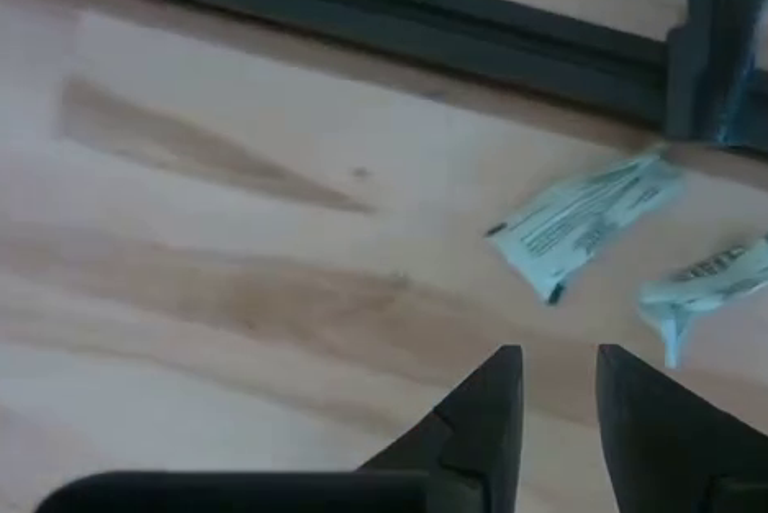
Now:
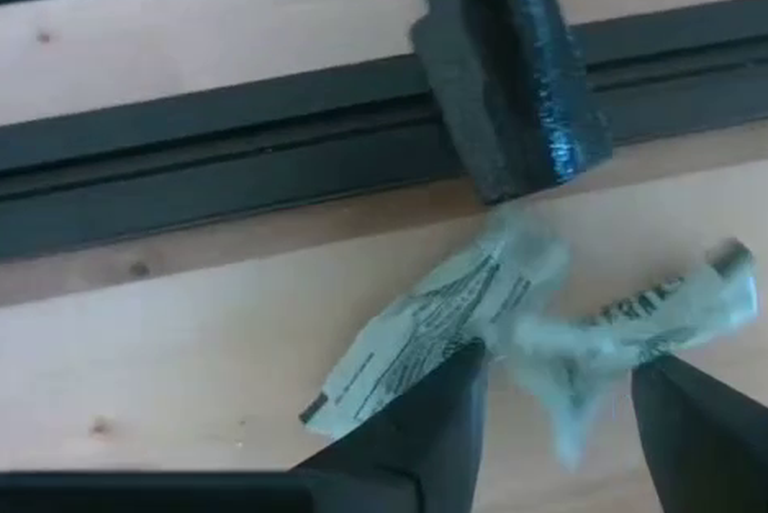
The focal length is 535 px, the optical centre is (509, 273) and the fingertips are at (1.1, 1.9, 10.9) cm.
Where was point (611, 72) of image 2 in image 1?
[761, 109]
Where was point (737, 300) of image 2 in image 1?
out of view
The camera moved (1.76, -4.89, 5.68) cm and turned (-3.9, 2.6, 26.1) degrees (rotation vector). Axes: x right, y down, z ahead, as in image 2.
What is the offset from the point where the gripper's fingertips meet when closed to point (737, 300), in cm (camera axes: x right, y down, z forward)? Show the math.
Match in image 1: out of view, so can't triangulate
Depth by eye ≈ 10.5 cm
Right of the camera = (x - centre x) · depth / focal length = (737 - 509) · 10.5 / 535 = 4.5 cm
Down from the camera = (y - centre y) · depth / focal length = (300 - 273) · 10.5 / 535 = 0.5 cm
From the fingertips = (right, down, depth) - fingertips = (4.5, 0.5, 10.5) - (1.1, 1.9, 10.9) = (3.4, -1.4, -0.4) cm
Between the fingers? maybe
